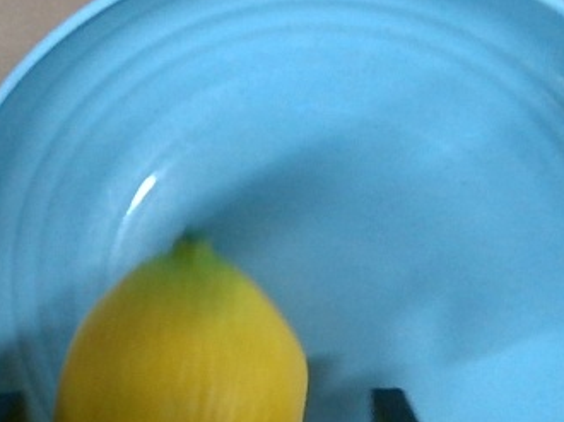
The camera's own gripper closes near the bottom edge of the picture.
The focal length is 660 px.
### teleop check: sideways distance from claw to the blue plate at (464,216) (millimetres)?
right by 66 mm

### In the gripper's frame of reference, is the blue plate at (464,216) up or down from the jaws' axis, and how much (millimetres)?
up by 46 mm

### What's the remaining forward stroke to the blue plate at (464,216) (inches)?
~0.3 in

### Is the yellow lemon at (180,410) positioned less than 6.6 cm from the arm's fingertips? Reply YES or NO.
YES

